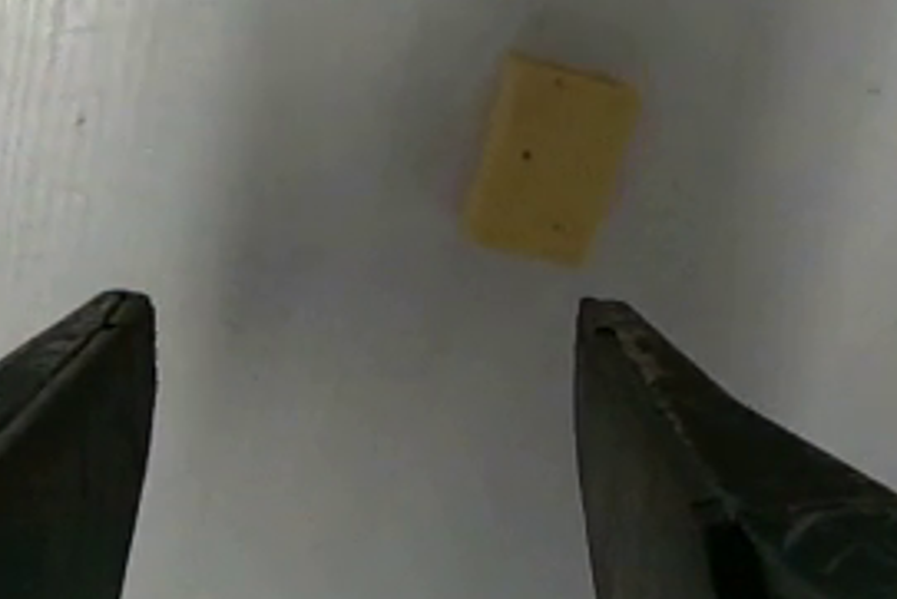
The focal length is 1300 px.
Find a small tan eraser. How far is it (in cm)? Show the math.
Pixel: (557, 120)
Opposite edges: (527, 254), (575, 71)
Size in pixels = sqrt((575 - 527)**2 + (254 - 71)**2) = 189 px
Actual size ~ 3.2 cm
Depth = focal length * actual size / size in pixels = 1300 * 3.2 / 189 = 22.0 cm
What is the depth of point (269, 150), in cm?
22.5
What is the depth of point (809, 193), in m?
0.24
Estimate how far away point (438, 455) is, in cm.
24.3
